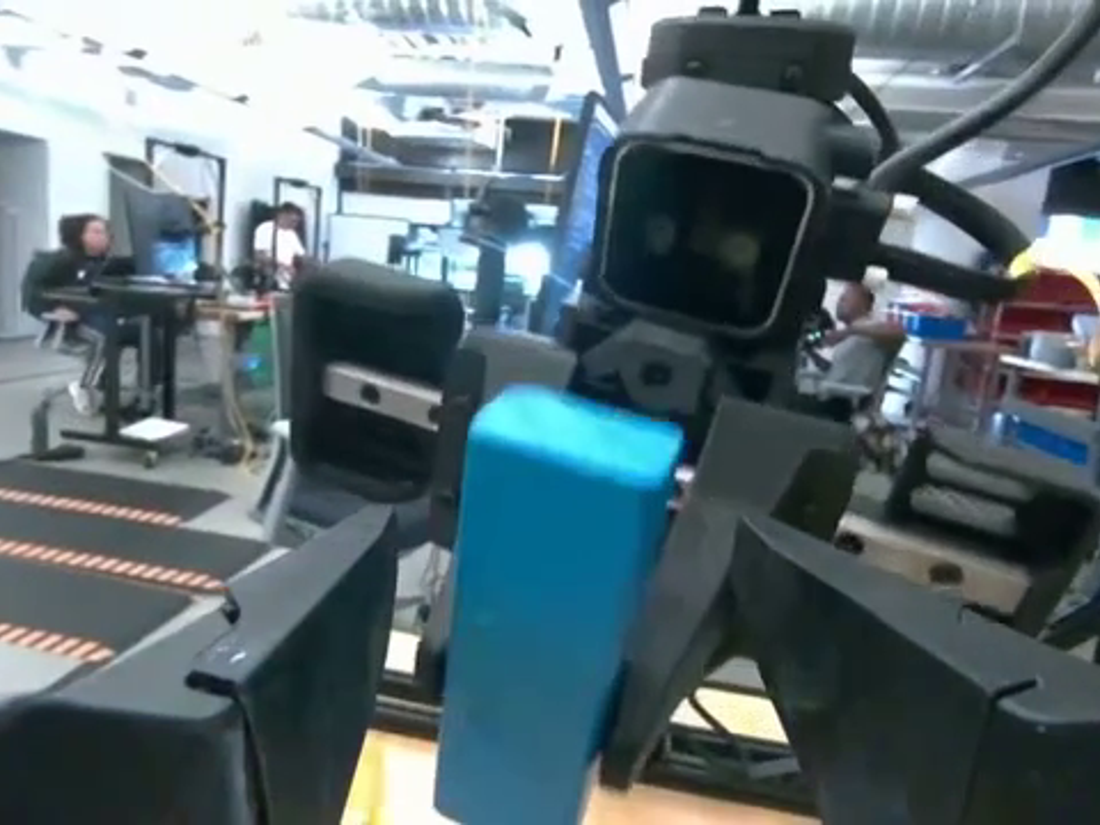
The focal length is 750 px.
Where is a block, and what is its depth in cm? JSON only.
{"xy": [567, 459], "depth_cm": 8.9}
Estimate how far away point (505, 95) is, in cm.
512.8
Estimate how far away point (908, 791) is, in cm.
7.4
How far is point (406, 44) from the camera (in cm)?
465.7
